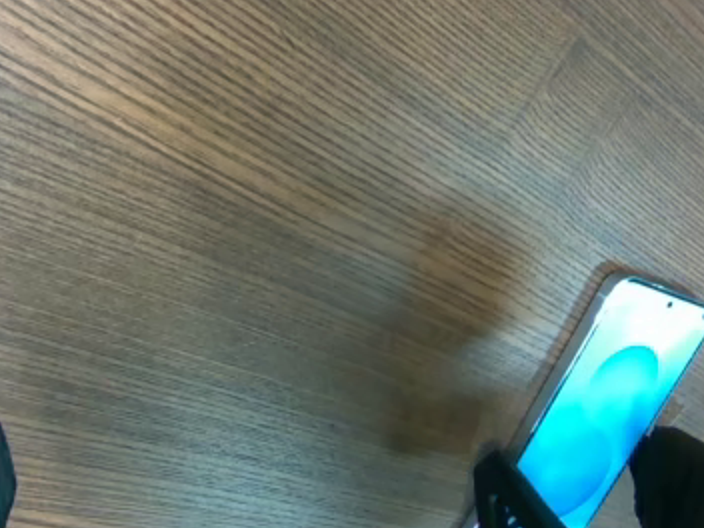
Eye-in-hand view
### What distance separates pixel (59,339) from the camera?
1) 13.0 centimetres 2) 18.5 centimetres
2

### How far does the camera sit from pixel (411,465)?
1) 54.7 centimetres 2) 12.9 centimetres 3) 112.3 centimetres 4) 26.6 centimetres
4

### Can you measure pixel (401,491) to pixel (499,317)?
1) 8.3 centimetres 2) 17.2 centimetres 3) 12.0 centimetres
1

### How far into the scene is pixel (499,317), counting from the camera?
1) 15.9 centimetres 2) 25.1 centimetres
2

